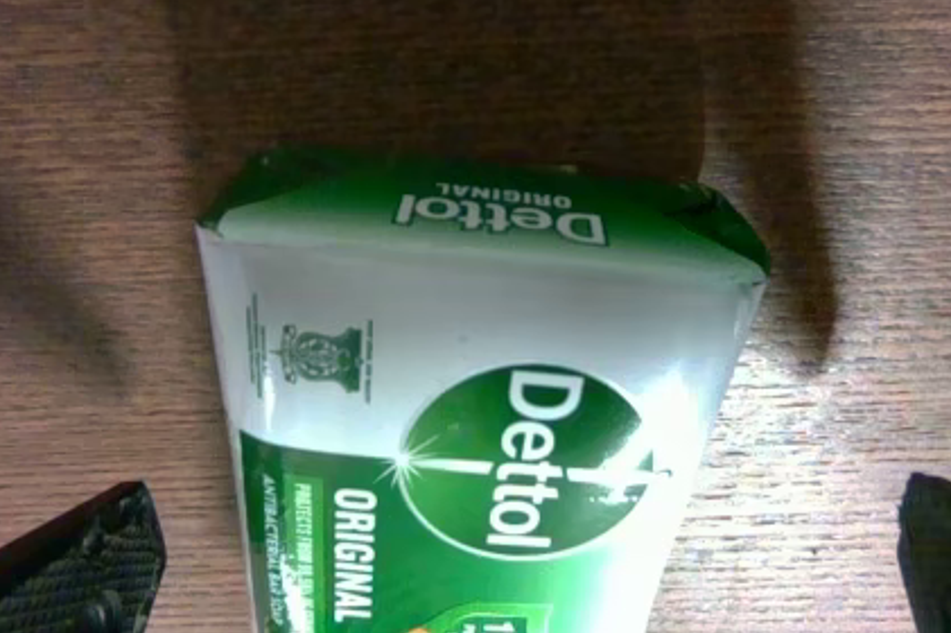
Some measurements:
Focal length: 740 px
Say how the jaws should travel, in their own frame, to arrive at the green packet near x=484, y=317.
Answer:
left by 0.2 centimetres, up by 3.7 centimetres and back by 1.1 centimetres
